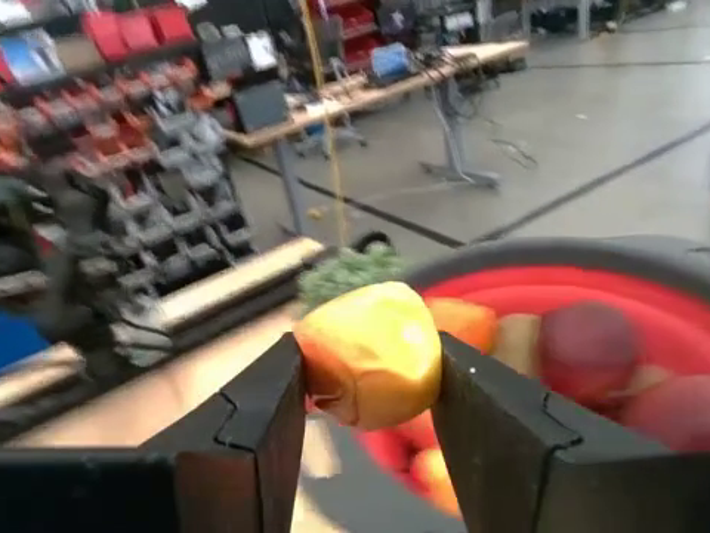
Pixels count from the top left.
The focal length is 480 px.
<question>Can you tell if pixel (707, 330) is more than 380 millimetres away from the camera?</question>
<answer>No</answer>
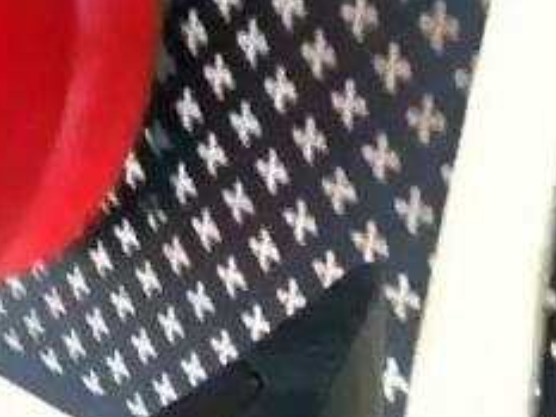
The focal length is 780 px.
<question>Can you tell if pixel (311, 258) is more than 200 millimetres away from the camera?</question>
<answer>No</answer>
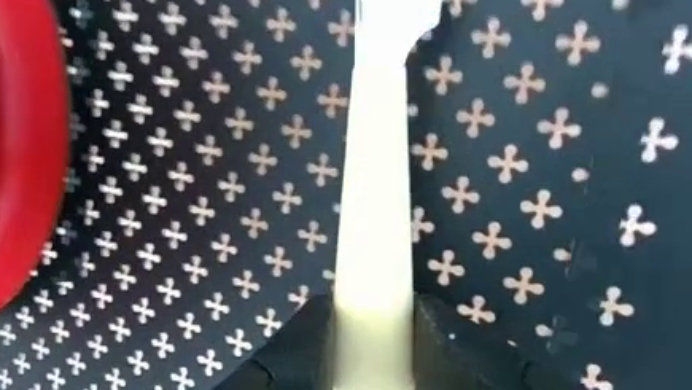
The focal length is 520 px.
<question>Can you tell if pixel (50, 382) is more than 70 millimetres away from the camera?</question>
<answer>Yes</answer>
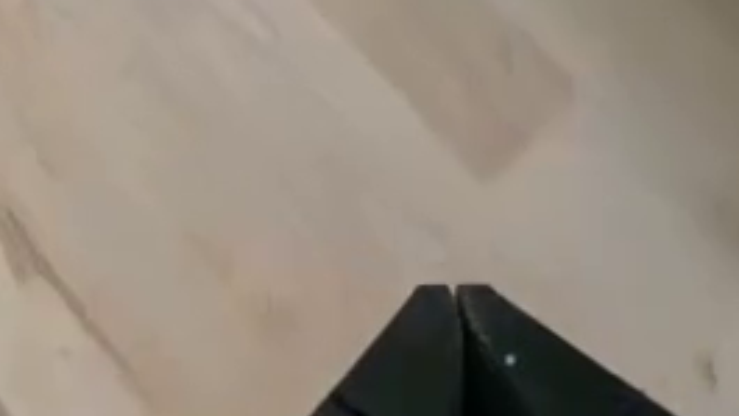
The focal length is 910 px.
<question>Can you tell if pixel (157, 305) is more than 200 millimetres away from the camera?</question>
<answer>Yes</answer>
